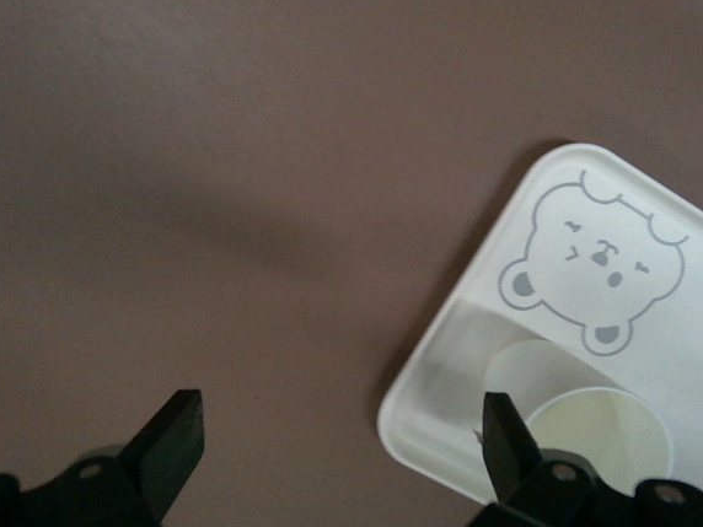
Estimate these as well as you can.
Is the tray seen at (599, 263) leftwards compared to the claw? Answer yes or no. No.
By how much should the gripper move forward to bring its tips level with the tray (inches)? Approx. 5 in.
